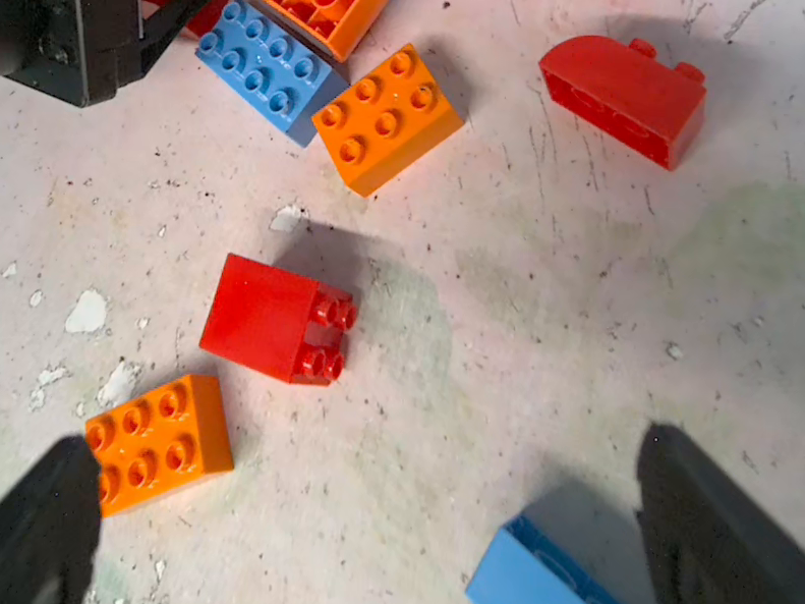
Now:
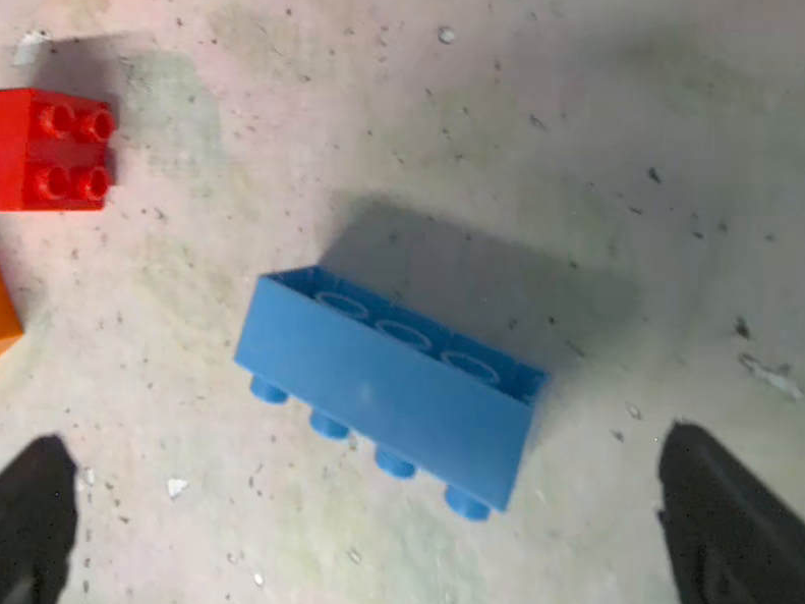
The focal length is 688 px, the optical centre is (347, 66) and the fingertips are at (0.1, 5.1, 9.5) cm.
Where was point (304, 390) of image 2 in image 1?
out of view
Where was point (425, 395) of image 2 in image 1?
out of view
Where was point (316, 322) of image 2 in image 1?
[540, 581]
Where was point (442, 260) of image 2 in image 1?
[640, 551]
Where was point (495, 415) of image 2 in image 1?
out of view
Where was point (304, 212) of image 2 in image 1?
[516, 459]
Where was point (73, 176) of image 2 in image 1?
[326, 359]
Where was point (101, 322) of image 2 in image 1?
[307, 486]
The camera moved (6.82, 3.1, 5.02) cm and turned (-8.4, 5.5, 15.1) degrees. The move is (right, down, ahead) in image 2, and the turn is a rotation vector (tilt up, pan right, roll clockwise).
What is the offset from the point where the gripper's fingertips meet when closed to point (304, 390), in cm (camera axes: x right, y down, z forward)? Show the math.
Match in image 1: out of view, so can't triangulate
Depth by eye: about 14.6 cm
Right of the camera: about -0.9 cm
Down from the camera: about 6.4 cm
From the fingertips = (right, down, depth) - fingertips = (-0.9, 6.4, 14.6) - (0.1, 5.1, 9.5) = (-1.0, 1.3, 5.1) cm
Would closing now pinch that exact spot? no
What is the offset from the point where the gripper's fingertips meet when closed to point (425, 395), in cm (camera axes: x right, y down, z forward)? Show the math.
Match in image 1: out of view, so can't triangulate
Depth by eye: about 13.7 cm
Right of the camera: about 1.5 cm
Down from the camera: about 6.1 cm
From the fingertips = (right, down, depth) - fingertips = (1.5, 6.1, 13.7) - (0.1, 5.1, 9.5) = (1.4, 1.0, 4.2) cm
Would closing now pinch that exact spot? no
